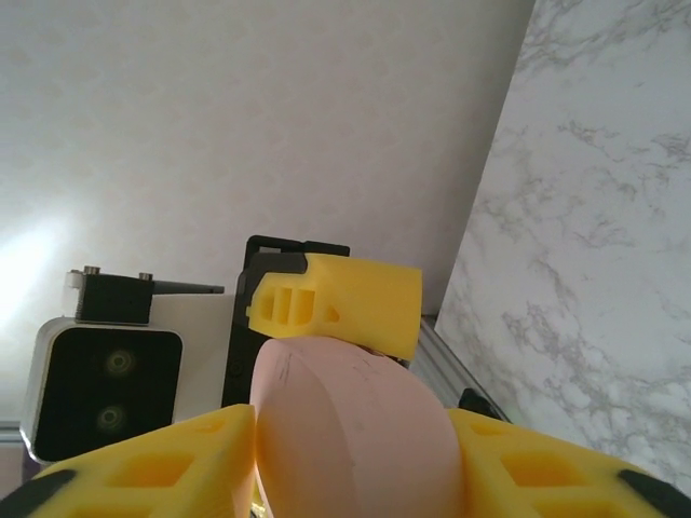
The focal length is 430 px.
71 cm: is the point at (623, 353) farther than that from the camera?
No.
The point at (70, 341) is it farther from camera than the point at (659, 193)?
No.
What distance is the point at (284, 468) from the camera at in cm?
Roughly 7.8 cm.
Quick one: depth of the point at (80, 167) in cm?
Roughly 59.9 cm.
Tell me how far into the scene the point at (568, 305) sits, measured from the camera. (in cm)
Roughly 49.1 cm.
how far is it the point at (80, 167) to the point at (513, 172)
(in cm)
Roughly 62.1 cm.
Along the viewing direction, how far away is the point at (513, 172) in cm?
Roughly 62.0 cm.
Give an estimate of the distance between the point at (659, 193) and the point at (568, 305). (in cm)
Roughly 15.1 cm.
